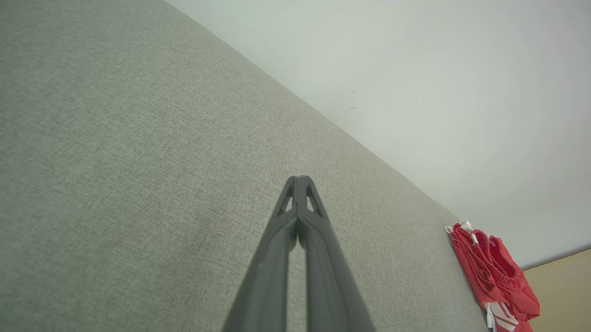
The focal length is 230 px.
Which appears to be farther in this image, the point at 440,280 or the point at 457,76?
the point at 457,76

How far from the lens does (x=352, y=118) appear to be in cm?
60.5

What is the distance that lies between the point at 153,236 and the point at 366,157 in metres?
0.360

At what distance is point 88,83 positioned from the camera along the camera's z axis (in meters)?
0.171

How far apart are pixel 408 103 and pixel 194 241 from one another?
0.581m

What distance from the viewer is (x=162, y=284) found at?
0.132 metres

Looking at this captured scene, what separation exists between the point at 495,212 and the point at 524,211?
107 millimetres

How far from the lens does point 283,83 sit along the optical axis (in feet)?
1.825

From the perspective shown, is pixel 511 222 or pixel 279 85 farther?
pixel 511 222

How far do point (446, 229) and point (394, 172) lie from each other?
0.494 ft

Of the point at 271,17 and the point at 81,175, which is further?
the point at 271,17

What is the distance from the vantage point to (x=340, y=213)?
0.836 feet

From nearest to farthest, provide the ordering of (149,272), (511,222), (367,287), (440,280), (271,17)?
(149,272) < (367,287) < (440,280) < (271,17) < (511,222)

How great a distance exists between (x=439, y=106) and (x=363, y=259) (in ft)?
1.643

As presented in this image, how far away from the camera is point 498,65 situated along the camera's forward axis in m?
0.482

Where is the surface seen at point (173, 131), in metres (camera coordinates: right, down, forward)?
(-0.101, -0.024, 0.190)

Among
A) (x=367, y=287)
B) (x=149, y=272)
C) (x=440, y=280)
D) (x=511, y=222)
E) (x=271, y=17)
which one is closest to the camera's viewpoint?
(x=149, y=272)

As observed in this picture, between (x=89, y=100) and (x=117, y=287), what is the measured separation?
137 millimetres

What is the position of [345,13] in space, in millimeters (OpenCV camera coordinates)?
(107, -299, 452)

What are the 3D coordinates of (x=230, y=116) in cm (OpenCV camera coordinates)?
(-6.7, -4.6, 24.1)

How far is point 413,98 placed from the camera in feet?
1.816

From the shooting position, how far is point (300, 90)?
1.856ft

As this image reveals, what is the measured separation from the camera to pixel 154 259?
13.6 centimetres
